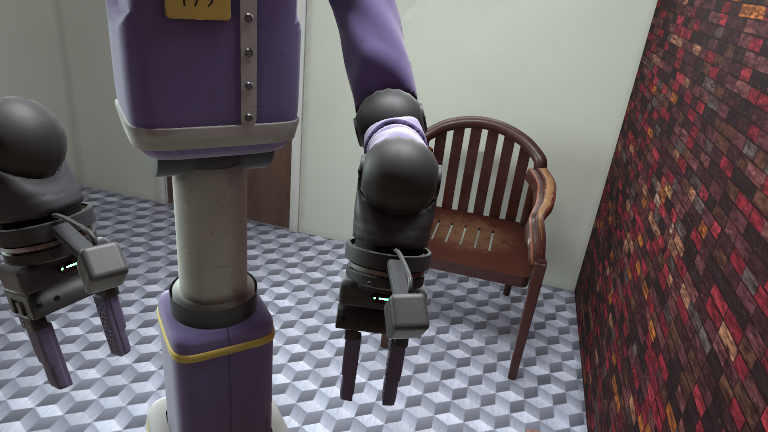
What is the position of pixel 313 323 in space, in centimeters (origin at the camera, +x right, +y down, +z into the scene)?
(-30.6, 46.7, 240.7)

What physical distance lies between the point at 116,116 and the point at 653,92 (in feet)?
9.125

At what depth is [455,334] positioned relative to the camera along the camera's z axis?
243.7cm

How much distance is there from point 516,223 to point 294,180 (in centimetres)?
122.7

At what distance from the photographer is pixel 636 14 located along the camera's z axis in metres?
2.322

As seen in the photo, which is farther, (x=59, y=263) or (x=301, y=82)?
(x=301, y=82)

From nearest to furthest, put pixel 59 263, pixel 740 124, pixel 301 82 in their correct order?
pixel 59 263 < pixel 740 124 < pixel 301 82

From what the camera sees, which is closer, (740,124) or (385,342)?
(740,124)

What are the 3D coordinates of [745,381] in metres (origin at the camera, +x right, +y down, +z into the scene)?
(0.620, 0.284, 0.951)

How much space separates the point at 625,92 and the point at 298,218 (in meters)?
1.783

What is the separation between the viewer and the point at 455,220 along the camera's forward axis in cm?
249.1

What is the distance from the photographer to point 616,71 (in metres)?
2.425

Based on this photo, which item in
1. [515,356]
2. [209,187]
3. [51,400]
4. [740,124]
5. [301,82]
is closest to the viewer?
[209,187]

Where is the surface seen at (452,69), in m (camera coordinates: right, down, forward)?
(0.321, -0.687, 2.602)

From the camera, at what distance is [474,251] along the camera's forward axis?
2.237 metres

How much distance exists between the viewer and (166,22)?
21.74 inches

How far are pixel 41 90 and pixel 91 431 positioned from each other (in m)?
2.080

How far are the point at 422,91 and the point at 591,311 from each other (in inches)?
49.78

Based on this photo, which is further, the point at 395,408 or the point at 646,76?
the point at 646,76

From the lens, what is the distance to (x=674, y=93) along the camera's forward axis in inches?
68.99

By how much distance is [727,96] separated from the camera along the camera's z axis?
1299 mm

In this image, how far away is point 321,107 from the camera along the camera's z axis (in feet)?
9.334

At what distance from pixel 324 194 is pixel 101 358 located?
1.370 meters
